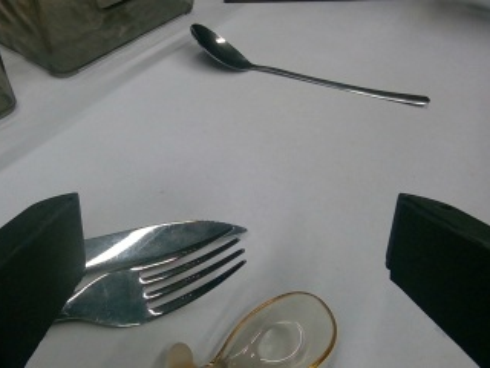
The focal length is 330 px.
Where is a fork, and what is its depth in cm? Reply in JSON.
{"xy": [120, 301], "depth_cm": 12.6}
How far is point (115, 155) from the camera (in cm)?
17.7
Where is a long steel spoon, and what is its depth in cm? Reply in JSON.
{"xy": [213, 42], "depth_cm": 23.3}
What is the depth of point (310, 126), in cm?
21.4
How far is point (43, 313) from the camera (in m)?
0.071
